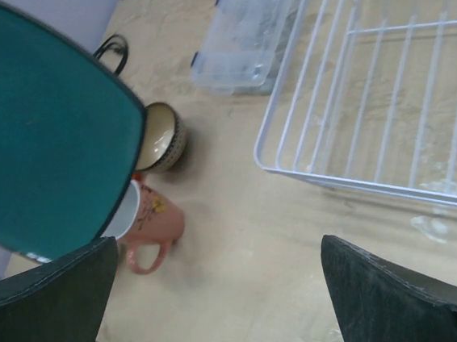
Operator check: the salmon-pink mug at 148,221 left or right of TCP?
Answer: Left.
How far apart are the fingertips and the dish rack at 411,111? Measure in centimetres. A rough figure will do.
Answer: Approx. 32 centimetres.
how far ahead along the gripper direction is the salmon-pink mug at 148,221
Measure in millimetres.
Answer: Approx. 176 millimetres.
